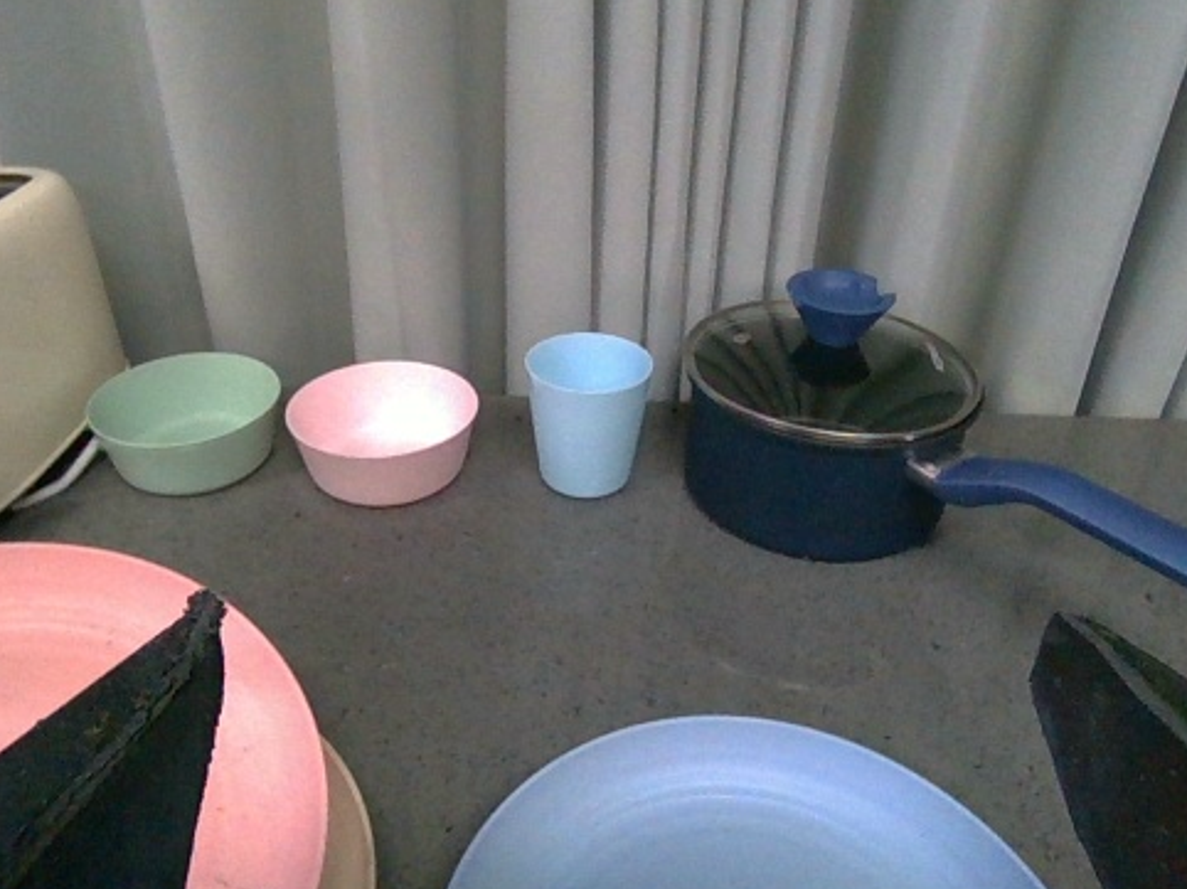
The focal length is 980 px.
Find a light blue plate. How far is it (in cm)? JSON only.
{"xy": [700, 858], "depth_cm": 38.0}
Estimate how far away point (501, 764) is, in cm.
42.6
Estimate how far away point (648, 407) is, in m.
0.693
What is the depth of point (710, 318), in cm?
62.1
